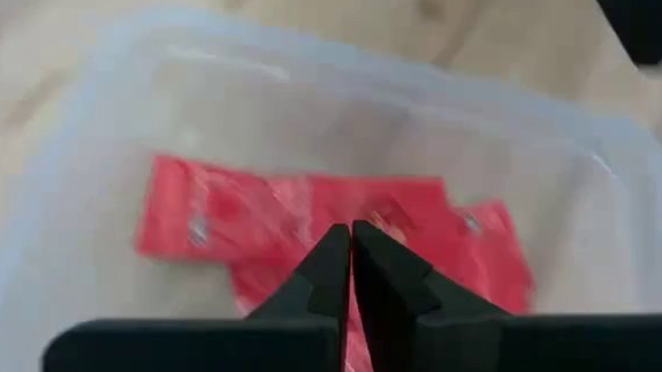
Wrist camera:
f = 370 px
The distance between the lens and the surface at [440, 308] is 62 mm.
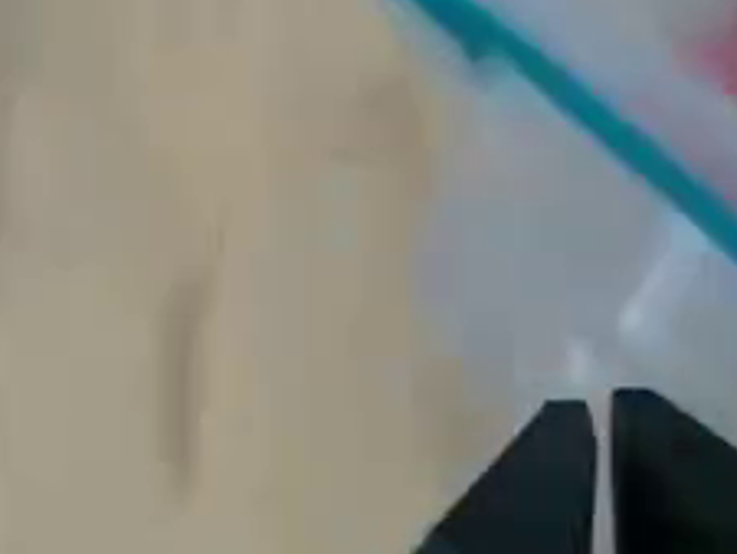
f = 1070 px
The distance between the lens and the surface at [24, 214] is 230 mm.
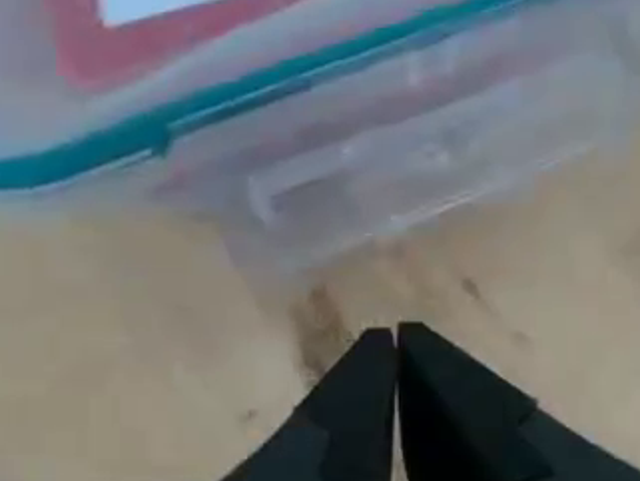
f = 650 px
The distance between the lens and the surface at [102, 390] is 173 mm.
